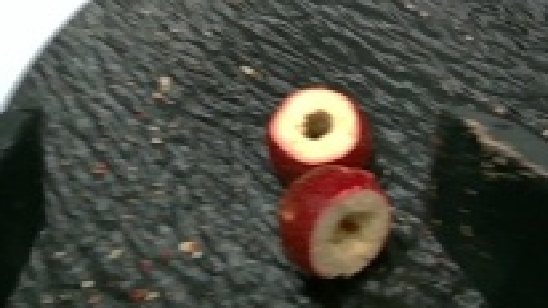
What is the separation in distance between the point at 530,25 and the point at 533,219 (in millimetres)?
121

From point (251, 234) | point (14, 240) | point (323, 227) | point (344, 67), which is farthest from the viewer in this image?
point (344, 67)

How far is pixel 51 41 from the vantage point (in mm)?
229

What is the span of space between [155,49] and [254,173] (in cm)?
7.3

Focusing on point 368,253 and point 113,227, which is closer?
point 368,253

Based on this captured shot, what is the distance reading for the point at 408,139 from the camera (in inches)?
7.35

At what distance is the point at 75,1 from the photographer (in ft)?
0.91

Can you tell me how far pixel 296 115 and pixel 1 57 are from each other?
17.3 cm

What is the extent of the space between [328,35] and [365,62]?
0.02 m

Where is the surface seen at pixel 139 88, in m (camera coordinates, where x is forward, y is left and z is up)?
(0.220, 0.052, 0.025)

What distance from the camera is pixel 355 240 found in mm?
159

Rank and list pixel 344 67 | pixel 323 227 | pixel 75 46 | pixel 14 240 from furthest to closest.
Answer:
pixel 75 46, pixel 344 67, pixel 323 227, pixel 14 240

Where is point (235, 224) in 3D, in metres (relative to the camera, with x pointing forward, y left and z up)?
(0.185, 0.013, -0.022)

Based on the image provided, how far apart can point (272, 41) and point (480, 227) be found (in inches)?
5.37

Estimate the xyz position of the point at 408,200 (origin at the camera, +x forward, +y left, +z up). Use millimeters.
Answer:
(177, -38, -13)

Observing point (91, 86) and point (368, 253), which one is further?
point (91, 86)

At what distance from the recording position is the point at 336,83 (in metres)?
0.20

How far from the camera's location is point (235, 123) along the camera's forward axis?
0.672 ft

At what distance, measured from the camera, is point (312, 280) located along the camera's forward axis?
0.17 m

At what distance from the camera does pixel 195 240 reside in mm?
184

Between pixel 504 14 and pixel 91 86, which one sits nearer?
pixel 504 14

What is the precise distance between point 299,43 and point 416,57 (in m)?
0.04

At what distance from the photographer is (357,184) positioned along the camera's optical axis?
0.502ft
